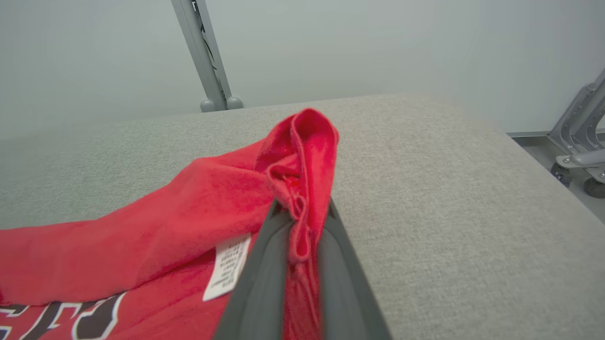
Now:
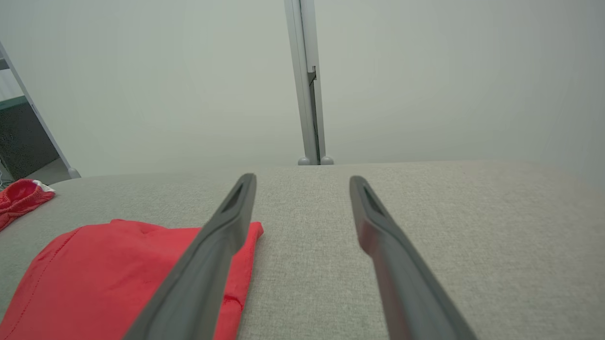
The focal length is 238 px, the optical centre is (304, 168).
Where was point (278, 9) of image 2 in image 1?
out of view
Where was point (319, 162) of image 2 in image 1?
[226, 104]
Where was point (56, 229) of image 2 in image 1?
out of view
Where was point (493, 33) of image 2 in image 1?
out of view
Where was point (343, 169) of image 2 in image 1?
[221, 117]
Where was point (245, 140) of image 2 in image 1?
[124, 82]
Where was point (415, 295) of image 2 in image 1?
on the gripper
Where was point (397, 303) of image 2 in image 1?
on the gripper
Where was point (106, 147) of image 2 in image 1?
out of view
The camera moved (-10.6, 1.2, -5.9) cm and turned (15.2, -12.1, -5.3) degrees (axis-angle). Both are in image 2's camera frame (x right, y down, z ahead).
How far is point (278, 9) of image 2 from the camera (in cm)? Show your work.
Same point in image 1: out of view, so can't triangulate
Estimated depth ≈ 55.2 cm
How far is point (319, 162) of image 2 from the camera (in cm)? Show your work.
Same point in image 1: (226, 104)
Lens distortion: small
Without the rotation = (226, 104) rotated by (-15.2, 12.1, 5.3) degrees = (284, 166)
Parallax in x = 284 − 319 = -35 px
Pixels from centre = 284 − 304 = -20 px
Depth = (focal length × move right − pixels from centre × move ahead) ÷ parallax = (238 × (-10.6) − (-20) × (-5.9)) ÷ (-35) = (-2522.8 − 118) ÷ (-35) = -2640.8 ÷ (-35) = 75.5 cm
